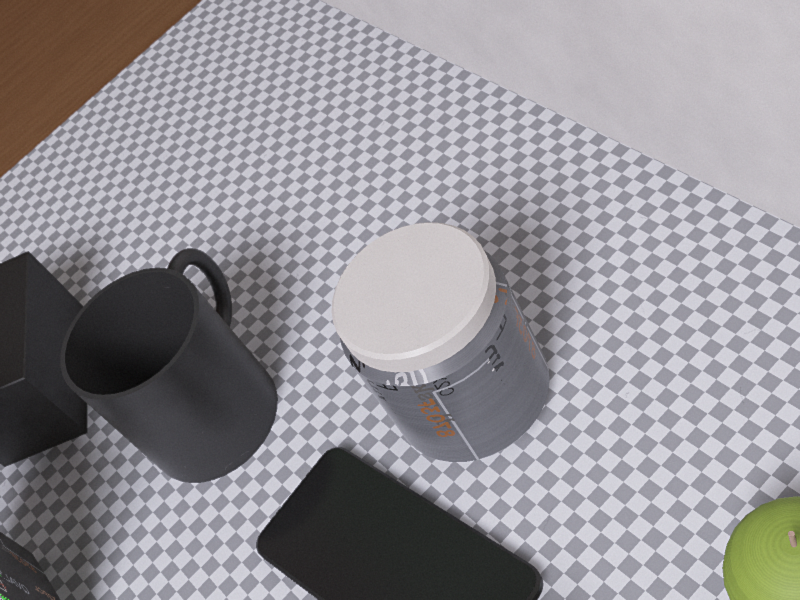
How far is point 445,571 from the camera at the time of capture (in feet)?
1.870

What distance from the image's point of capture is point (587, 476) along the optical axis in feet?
1.907

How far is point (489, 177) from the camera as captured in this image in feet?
2.388

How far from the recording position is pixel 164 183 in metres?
0.845

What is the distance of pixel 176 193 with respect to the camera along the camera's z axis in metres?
0.833

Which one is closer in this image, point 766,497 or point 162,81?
point 766,497

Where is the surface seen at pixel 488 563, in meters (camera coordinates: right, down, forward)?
(0.043, 0.129, 0.564)

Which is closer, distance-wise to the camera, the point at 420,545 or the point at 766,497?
the point at 766,497

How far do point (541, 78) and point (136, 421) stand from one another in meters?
0.323

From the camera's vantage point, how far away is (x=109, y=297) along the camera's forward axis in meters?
0.654

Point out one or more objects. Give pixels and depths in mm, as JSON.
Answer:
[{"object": "phone", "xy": [384, 542], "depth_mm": 592}, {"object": "mug", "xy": [193, 392], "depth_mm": 615}]

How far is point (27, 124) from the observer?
2.615 m

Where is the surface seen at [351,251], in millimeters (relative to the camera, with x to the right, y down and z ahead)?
(-31, -31, 734)

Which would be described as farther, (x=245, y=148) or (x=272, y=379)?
(x=245, y=148)

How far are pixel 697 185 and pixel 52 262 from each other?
1.512 feet

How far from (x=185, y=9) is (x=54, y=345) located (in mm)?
2065

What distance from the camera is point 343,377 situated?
0.677m

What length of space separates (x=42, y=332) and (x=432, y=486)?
10.85 inches
